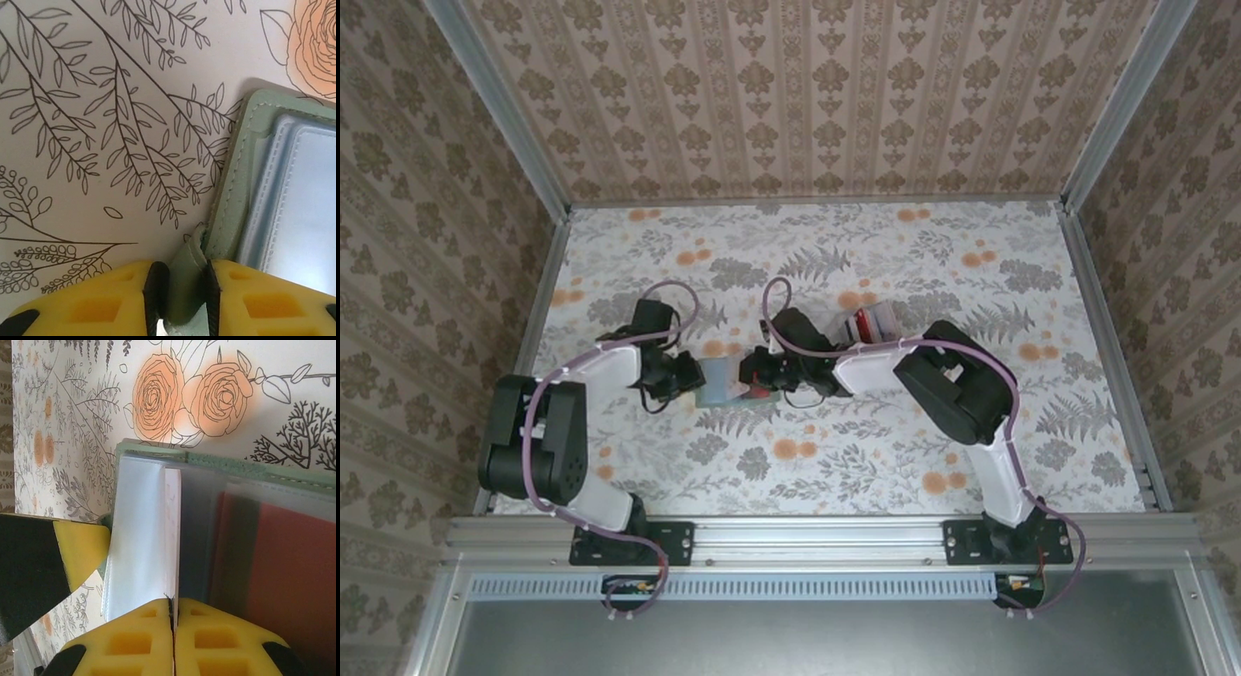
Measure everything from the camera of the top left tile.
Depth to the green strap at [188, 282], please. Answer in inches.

3.6 inches.

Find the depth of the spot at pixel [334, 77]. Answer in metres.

0.091 metres.

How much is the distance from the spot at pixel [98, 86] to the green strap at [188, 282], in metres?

0.059 metres.

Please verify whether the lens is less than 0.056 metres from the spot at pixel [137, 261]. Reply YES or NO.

NO.

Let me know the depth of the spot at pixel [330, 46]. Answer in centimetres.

8.8 centimetres.

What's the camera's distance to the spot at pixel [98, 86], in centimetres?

7.4 centimetres.

